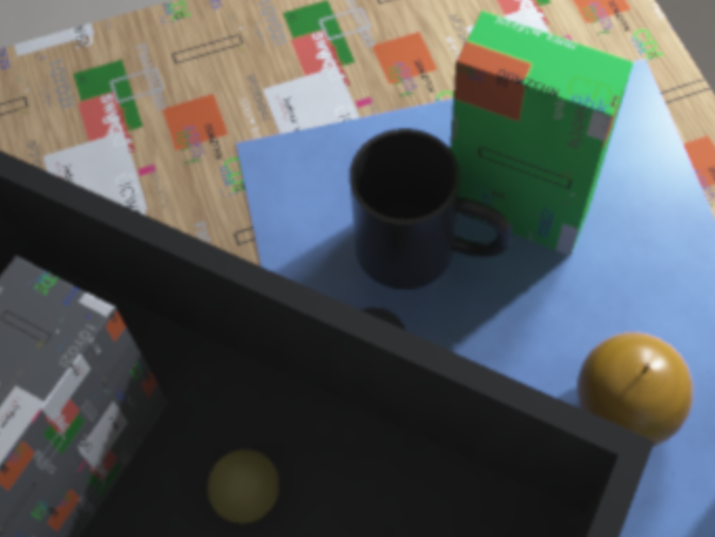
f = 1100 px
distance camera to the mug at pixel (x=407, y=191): 28.5 inches
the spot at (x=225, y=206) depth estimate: 29.3 inches
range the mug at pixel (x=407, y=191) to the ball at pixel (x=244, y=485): 8.6 inches
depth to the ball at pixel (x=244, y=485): 24.4 inches
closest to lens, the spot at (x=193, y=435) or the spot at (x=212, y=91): the spot at (x=193, y=435)
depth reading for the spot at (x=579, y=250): 28.3 inches
